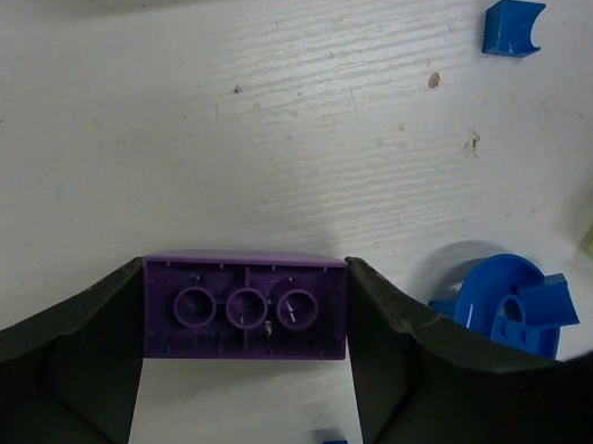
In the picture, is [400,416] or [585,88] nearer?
[400,416]

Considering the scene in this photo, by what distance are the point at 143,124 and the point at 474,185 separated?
12.0 centimetres

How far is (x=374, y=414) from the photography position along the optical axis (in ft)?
0.350

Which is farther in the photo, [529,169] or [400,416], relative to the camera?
[529,169]

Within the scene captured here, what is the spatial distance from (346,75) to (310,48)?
0.051 feet

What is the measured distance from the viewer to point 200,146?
153 mm

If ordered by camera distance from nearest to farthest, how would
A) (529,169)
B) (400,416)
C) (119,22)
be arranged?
(400,416) → (119,22) → (529,169)

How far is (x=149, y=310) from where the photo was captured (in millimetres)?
132

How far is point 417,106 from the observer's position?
0.529 feet

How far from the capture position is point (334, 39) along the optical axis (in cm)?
15.6

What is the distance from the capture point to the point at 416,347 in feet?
0.254

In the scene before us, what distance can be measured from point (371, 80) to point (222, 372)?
117 mm

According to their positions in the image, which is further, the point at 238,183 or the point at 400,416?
the point at 238,183

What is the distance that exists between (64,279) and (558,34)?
0.197m

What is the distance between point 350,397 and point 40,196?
0.132m

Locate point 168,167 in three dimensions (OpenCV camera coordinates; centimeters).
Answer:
(-4.5, -1.9, 15.2)

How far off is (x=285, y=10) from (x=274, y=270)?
0.089 m

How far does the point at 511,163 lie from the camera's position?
0.548 feet

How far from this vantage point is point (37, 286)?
150mm

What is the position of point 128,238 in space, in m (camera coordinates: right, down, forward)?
(-0.059, 0.006, 0.153)

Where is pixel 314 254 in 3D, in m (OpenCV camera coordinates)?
(0.006, 0.012, 0.159)

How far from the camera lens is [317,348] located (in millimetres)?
137

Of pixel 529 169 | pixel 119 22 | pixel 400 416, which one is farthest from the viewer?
pixel 529 169
